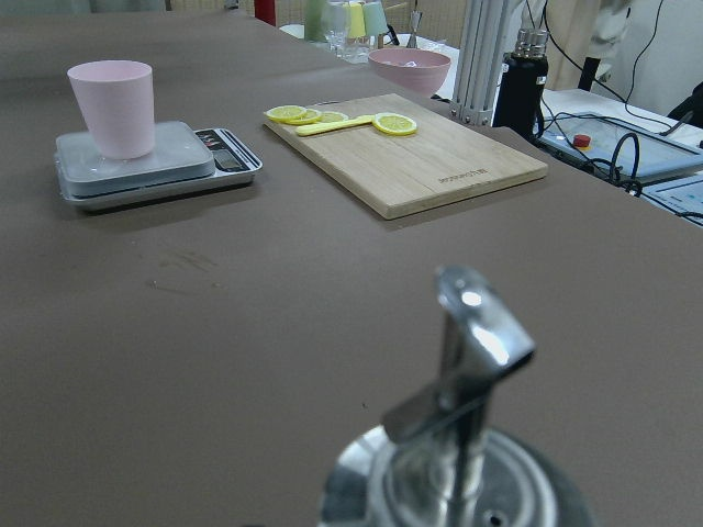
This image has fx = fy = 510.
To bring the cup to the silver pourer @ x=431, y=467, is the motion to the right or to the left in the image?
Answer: Right.
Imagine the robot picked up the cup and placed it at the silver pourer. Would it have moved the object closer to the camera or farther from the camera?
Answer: Closer.
